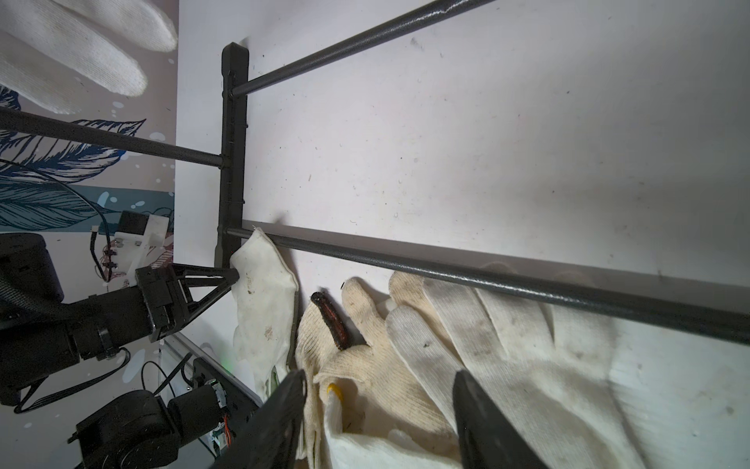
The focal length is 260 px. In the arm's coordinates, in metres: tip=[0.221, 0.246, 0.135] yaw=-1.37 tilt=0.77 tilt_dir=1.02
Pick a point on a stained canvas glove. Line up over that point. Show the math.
Stained canvas glove: at (540, 364)
Spot straight below the gripper: (471, 313)
Error right in the picture: about 0.042 m
Error up in the picture: about -0.026 m
Picture right, in the arm's axes = (cos(yaw), sin(yaw)) = (cos(-1.37), sin(-1.37)) = (0.199, -0.980)
Picture up, in the arm's axes = (-sin(yaw), cos(yaw)) = (0.980, 0.199)
Move = error right * picture right + error up * picture up = 0.042 * (0.199, -0.980) + (-0.026) * (0.980, 0.199) = (-0.017, -0.046) m
Target = tip + move = (0.221, 0.246) + (-0.017, -0.046) = (0.204, 0.200) m
Length of the move = sqrt((-0.017)^2 + (-0.046)^2) = 0.049 m
Lined up to begin with (within 0.02 m)? 0.049 >= 0.02, so no
